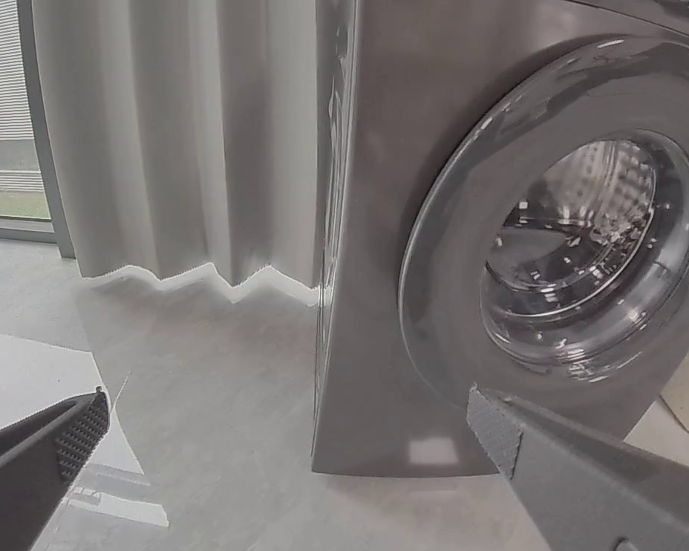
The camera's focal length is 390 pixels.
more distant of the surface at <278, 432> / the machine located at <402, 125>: The surface at <278, 432>
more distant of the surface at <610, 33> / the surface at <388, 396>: The surface at <388, 396>
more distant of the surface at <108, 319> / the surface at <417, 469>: The surface at <108, 319>
